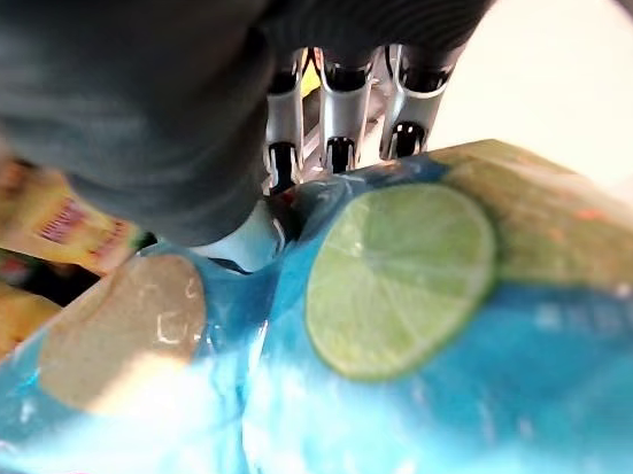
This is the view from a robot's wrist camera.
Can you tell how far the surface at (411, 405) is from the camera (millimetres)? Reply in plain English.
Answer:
The camera sees the surface at (411, 405) at a depth of 70 millimetres.
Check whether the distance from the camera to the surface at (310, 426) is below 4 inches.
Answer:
Yes.
